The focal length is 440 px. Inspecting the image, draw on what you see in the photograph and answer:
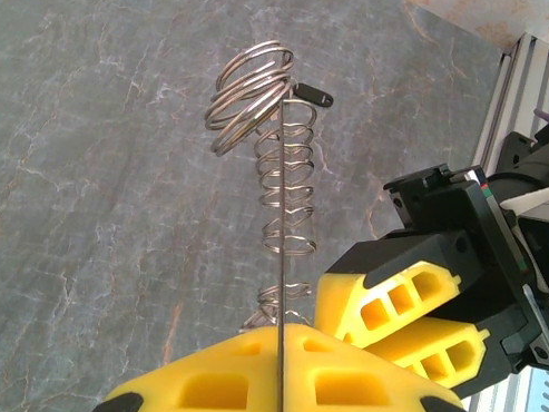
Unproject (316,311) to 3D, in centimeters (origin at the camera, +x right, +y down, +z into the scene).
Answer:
(1.8, 4.5, 19.1)

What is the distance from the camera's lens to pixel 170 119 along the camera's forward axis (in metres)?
0.447

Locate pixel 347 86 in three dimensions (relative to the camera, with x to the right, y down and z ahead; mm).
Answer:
(88, -144, 519)

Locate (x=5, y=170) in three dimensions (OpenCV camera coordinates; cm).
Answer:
(-24.1, -3.1, 38.7)

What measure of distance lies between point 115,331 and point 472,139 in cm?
44.1

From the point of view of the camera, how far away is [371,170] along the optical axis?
470mm

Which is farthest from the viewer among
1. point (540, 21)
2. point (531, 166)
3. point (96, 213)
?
point (540, 21)

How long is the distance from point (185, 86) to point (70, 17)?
157 millimetres

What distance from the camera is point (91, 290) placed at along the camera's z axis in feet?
1.178

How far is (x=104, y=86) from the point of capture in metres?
0.448

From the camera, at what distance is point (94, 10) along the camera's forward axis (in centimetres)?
49.1

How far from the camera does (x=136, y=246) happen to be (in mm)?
382

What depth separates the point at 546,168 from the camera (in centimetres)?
22.1

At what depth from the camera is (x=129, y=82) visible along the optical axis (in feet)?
1.498

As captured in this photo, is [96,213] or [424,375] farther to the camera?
[96,213]

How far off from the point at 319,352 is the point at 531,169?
0.196m

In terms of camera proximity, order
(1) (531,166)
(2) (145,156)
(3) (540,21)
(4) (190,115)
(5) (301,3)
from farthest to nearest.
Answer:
(3) (540,21), (5) (301,3), (4) (190,115), (2) (145,156), (1) (531,166)

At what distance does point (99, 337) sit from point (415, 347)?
25.9cm

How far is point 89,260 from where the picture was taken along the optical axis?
369 mm

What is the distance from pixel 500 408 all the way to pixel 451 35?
0.475m

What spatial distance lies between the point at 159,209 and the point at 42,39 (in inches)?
9.43

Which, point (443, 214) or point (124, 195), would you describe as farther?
point (124, 195)

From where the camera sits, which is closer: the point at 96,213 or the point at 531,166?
the point at 531,166
